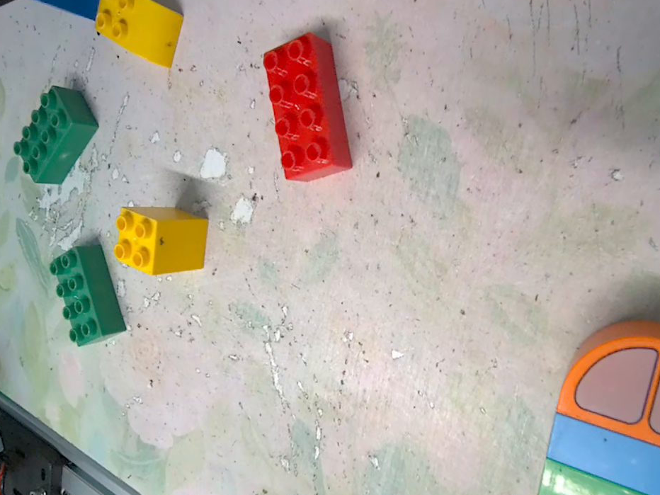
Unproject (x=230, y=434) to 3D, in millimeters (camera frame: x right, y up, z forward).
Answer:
(-65, -119, 330)

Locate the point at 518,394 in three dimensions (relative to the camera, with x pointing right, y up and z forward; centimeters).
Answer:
(9.3, -6.7, 22.2)

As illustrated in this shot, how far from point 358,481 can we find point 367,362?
0.069m

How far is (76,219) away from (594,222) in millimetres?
374

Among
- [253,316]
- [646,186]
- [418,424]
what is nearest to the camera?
[646,186]

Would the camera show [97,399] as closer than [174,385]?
No

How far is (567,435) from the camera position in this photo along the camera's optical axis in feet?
0.595

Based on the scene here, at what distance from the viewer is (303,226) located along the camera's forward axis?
0.942 ft

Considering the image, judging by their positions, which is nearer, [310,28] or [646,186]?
[646,186]

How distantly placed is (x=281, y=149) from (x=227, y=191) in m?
0.066

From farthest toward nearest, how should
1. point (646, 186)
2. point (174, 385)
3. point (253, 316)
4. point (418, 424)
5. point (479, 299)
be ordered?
1. point (174, 385)
2. point (253, 316)
3. point (418, 424)
4. point (479, 299)
5. point (646, 186)

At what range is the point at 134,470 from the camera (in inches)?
15.37

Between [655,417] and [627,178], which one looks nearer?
[655,417]

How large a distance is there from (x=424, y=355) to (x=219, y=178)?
0.552 ft

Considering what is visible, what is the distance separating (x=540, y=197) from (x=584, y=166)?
2.2 cm

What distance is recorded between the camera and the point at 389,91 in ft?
0.828

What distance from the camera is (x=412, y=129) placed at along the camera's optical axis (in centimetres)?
24.6

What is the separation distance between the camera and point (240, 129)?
1.015 feet

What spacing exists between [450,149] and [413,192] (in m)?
0.028

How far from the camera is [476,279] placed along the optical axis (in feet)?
0.758

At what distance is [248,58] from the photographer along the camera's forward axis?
30.2cm

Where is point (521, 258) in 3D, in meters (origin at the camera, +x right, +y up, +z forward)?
(0.092, -0.005, 0.218)

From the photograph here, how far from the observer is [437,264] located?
0.793 ft
